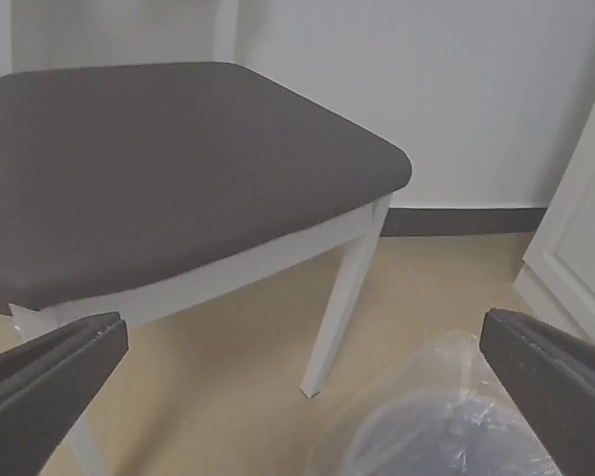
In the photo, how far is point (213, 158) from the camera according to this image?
0.316 meters

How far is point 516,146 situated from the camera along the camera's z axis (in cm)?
92.5

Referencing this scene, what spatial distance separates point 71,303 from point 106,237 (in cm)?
5.0

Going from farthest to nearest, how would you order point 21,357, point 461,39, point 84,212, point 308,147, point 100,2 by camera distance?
1. point 461,39
2. point 100,2
3. point 308,147
4. point 84,212
5. point 21,357

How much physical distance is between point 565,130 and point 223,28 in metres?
0.945

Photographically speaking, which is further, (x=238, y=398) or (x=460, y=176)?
(x=460, y=176)

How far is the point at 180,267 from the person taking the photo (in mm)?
239

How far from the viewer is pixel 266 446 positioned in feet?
1.864

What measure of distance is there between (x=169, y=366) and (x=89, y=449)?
30.0 cm

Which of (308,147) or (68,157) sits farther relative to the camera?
(308,147)

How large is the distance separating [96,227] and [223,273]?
0.109 m

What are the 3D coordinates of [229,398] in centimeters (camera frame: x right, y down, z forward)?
(-10.5, 25.4, 61.8)

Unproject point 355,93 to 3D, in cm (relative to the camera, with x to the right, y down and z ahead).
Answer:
(12.0, -29.2, 75.9)

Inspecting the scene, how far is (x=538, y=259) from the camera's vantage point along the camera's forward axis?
830 mm

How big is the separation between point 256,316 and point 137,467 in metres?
0.336

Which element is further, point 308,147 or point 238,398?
point 238,398

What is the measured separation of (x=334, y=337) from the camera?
0.550 meters

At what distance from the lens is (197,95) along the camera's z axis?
0.419m

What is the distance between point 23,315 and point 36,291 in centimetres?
4.1

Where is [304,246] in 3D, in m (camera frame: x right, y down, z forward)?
(0.006, 0.008, 0.366)

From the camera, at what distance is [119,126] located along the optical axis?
1.073 feet

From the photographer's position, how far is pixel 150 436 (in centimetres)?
54.1

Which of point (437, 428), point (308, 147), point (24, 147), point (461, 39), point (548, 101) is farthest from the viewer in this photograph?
point (548, 101)
